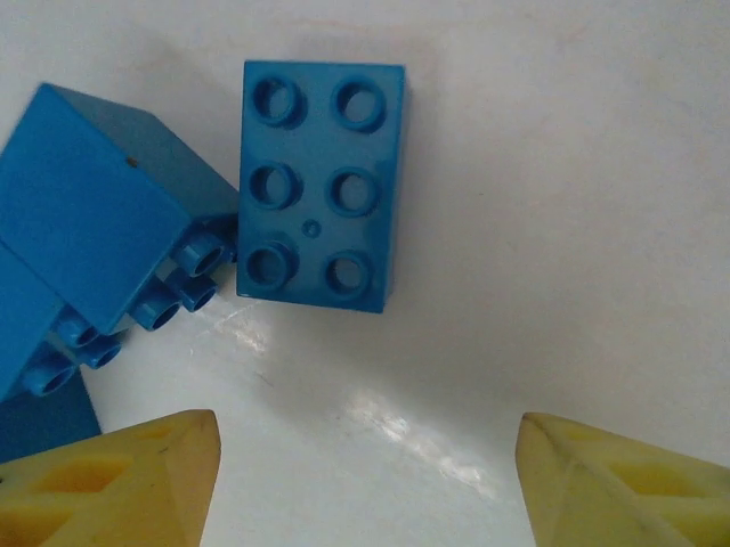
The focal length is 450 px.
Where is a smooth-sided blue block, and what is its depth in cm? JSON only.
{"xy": [37, 424], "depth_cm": 11.2}
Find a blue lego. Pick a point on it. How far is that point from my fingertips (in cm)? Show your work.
Where the fingertips would meet: at (369, 433), depth ≈ 9.4 cm
Blue lego: at (323, 122), depth ≈ 8.6 cm
Forward = object depth - fingertip depth = 8.6 - 9.4 = -0.8 cm
Right of the fingertips ≈ -0.9 cm
Down from the fingertips ≈ -6.3 cm
Total distance = sqrt(forward^2 + right^2 + down^2) = sqrt((-0.8)^2 + (-0.9)^2 + (-6.3)^2) = 6.4 cm
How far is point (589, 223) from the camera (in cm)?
9.8
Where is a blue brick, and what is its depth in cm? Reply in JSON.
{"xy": [47, 339], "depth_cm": 9.3}
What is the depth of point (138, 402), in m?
0.126
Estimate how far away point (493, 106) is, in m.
0.097
